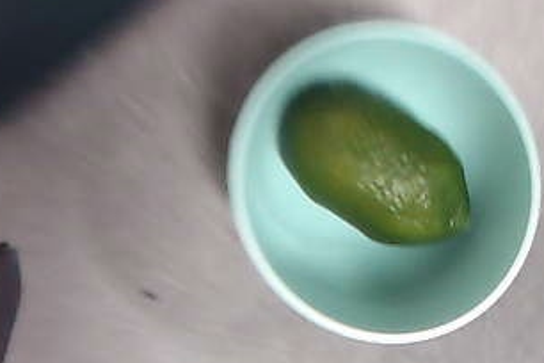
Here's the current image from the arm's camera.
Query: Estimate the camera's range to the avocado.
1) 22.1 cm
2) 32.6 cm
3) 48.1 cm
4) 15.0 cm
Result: 2
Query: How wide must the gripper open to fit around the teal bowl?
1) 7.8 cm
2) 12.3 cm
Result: 2
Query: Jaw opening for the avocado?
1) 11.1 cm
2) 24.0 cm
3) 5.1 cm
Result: 3
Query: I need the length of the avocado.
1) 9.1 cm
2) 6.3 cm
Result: 1
